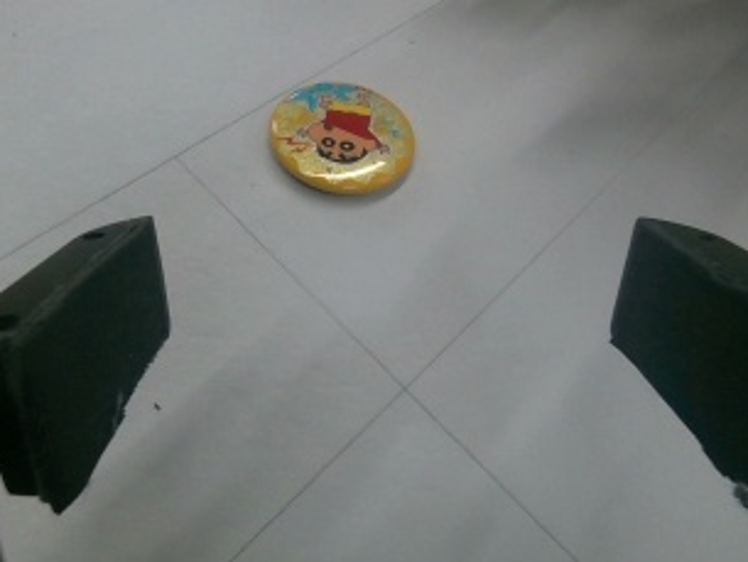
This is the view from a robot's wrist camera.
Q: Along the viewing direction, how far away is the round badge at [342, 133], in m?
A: Looks like 0.157 m.
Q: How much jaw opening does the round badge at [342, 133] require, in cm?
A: About 4.2 cm, judging by the image.
